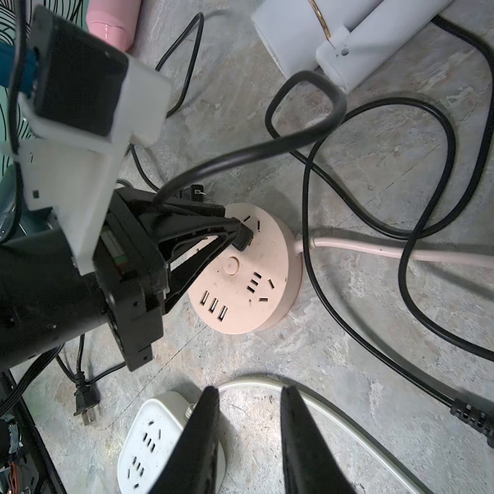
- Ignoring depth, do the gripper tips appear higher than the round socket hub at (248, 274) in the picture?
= No
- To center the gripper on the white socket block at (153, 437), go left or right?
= left
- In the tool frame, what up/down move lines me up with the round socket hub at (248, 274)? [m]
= down 0.038
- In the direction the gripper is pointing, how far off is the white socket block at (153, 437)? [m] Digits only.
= 0.093
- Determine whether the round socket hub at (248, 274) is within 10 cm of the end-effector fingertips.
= No
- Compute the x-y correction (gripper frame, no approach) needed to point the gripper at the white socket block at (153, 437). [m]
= left 0.084, down 0.176
